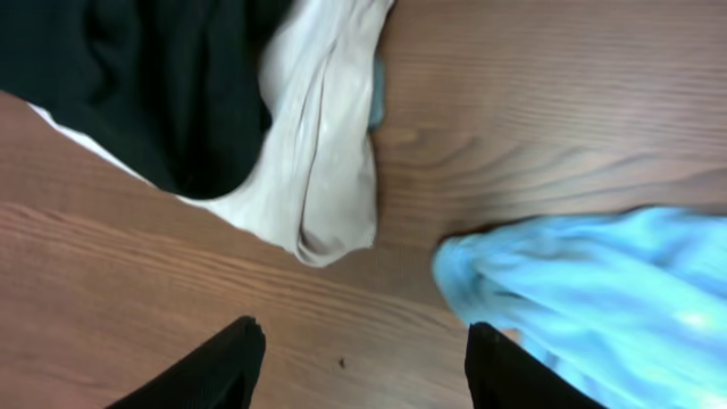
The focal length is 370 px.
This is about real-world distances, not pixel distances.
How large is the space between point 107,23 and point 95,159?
0.211 m

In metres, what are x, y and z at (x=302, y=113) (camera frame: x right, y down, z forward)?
(-0.038, -0.056, 0.224)

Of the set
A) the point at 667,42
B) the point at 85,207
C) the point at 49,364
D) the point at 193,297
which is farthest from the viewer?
the point at 49,364

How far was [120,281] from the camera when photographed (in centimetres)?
35.0

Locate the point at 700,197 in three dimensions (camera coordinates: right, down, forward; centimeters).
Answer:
(19.5, -0.5, 21.2)

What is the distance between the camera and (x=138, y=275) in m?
0.343

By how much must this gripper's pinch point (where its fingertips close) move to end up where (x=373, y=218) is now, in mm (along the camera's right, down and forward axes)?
(6, -25, 152)

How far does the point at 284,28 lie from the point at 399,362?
24.0 centimetres

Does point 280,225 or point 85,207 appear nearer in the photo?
point 280,225

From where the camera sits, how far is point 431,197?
257 mm

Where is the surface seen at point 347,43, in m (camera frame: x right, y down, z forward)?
(-0.010, -0.092, 0.210)

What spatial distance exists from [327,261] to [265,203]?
0.058 metres

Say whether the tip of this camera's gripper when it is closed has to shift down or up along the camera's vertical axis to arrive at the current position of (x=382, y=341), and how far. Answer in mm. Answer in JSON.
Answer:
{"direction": "down", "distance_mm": 69}

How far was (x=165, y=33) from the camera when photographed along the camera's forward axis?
17.1 centimetres

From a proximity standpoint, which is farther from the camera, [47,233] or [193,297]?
[47,233]

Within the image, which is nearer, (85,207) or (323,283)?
(323,283)

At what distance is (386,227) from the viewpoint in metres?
0.269

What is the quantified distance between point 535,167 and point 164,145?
0.214 meters

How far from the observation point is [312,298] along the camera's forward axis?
0.291 meters

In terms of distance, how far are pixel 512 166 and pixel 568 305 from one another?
9.2 cm

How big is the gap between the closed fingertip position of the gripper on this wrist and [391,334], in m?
0.191

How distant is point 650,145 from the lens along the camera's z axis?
0.713 feet

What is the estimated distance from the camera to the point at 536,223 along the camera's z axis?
0.235 meters

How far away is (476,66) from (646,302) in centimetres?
17.7

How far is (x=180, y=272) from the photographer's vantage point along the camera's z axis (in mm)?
328

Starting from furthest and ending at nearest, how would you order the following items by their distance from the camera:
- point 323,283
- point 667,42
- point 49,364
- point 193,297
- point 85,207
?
1. point 49,364
2. point 85,207
3. point 193,297
4. point 323,283
5. point 667,42

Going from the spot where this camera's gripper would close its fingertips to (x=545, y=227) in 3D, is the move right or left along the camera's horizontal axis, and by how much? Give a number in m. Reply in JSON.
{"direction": "right", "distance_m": 0.116}
